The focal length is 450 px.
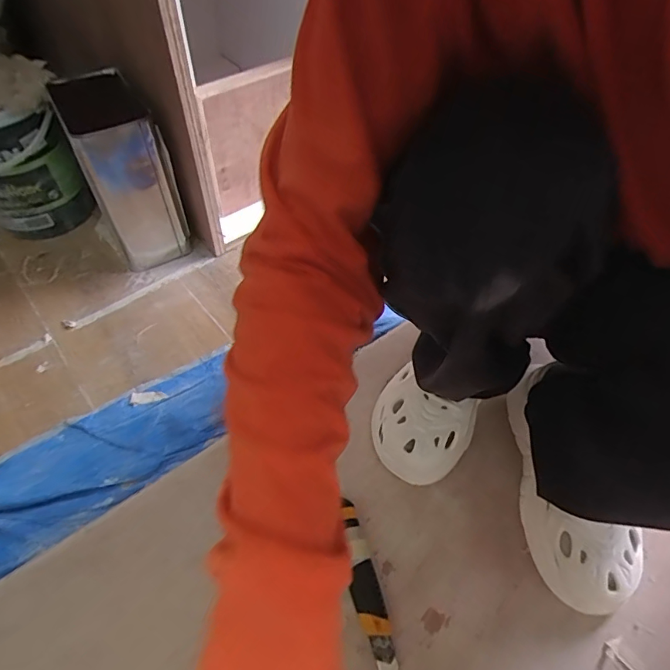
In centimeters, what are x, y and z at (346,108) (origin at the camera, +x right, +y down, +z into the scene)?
(0.6, -11.3, 22.5)

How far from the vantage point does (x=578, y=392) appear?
434 mm

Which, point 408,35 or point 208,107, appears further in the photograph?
point 208,107

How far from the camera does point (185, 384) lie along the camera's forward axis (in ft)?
2.01

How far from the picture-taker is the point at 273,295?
0.826 feet

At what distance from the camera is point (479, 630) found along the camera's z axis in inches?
17.26

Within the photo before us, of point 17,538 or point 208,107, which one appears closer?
point 17,538

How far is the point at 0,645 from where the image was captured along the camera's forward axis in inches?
16.36

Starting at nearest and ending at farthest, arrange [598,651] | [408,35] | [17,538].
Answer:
[408,35]
[598,651]
[17,538]

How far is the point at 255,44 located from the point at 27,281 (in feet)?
2.63

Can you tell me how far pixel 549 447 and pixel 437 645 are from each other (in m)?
0.22

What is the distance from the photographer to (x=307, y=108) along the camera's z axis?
24.8 cm

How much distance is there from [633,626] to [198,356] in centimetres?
59.8

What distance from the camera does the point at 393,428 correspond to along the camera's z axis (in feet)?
1.66

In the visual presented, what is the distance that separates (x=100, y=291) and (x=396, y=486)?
1.760ft

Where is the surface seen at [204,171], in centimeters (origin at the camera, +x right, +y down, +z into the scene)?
(-18.6, -23.3, 64.0)

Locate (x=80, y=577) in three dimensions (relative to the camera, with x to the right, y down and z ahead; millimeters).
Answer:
(-255, 244, 451)

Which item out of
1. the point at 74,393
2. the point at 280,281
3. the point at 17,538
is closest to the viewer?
the point at 280,281

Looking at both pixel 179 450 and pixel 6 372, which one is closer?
pixel 179 450

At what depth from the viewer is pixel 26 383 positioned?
61.4 cm

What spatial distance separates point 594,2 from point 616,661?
531 millimetres

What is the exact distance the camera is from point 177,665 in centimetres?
41.7

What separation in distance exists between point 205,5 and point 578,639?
1.21 m
